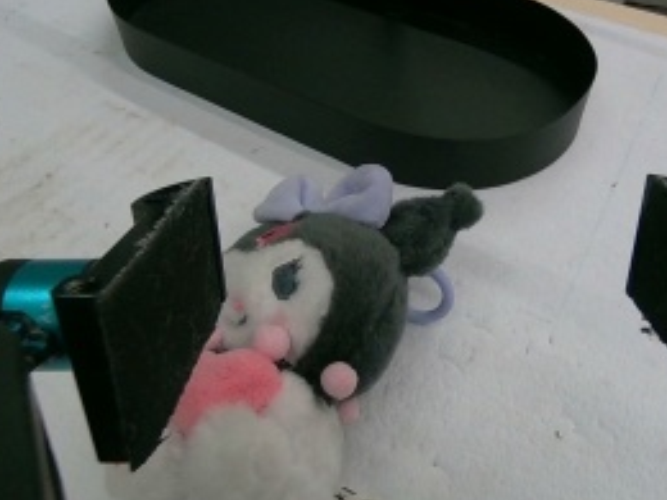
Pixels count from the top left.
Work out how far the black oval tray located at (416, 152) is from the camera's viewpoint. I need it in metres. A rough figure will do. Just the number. 0.24
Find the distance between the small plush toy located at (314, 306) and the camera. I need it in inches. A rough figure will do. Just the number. 6
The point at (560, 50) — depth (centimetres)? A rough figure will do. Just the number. 30
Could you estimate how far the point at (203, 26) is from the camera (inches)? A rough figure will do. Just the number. 14
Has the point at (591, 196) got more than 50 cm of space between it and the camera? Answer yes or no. no
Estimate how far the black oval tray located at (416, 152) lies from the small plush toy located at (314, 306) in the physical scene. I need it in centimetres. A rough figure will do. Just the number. 12
